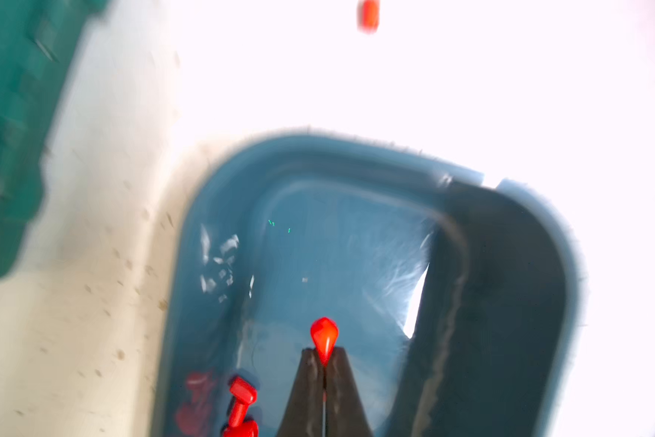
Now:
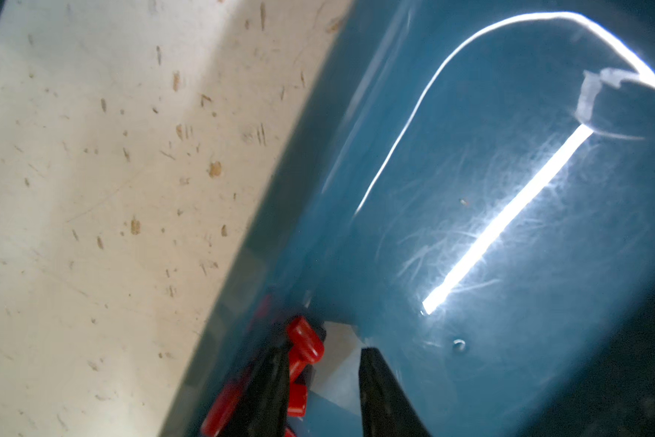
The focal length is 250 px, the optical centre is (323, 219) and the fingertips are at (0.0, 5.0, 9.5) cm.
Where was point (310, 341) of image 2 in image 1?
[246, 391]
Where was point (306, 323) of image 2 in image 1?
[241, 380]
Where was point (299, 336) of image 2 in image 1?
[236, 390]
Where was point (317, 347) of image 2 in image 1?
[253, 393]
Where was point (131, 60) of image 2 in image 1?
[100, 259]
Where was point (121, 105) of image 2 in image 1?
[98, 286]
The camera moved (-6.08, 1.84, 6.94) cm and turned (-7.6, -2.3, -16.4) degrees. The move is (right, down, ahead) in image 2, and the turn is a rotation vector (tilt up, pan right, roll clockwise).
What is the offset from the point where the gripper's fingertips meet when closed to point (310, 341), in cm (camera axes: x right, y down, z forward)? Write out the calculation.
Match in image 1: (246, 391)
Lens distortion: small
With the camera's turn undone = (246, 391) rotated by (7.6, 2.3, 16.4) degrees = (225, 320)
Shift in x = 225 − 310 = -85 px
Pixels from centre = 225 − 323 = -98 px
Depth = (focal length × move right − pixels from centre × move ahead) / shift = (250 × (-6.08) − (-98) × 6.94) / (-85) = (-1520 − (-680.12)) / (-85) = -839.88 / (-85) = 9.9 cm
Right of the camera ≈ -0.5 cm
Down from the camera ≈ 4.5 cm
Offset = (right, down, depth) − fingertips = (-0.5, 4.5, 9.9) − (0.0, 5.0, 9.5) = (-0.5, -0.5, 0.4) cm
If I closed now, would that point be between the fingertips? maybe
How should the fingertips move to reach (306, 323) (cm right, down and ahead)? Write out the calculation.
Match in image 1: (241, 380)
Lens distortion: small
With the camera's turn undone = (241, 380) rotated by (7.6, 2.3, 16.4) degrees = (223, 310)
Shift in x = 223 − 306 = -83 px
Pixels from centre = 223 − 323 = -100 px
Depth = (focal length × move right − pixels from centre × move ahead) / shift = (250 × (-6.08) − (-100) × 6.94) / (-83) = (-1520 − (-694)) / (-83) = -826 / (-83) = 10.0 cm
Right of the camera ≈ -0.7 cm
Down from the camera ≈ 3.9 cm
Offset = (right, down, depth) − fingertips = (-0.7, 3.9, 10.0) − (0.0, 5.0, 9.5) = (-0.7, -1.1, 0.5) cm
If I closed now, would that point be between the fingertips? maybe
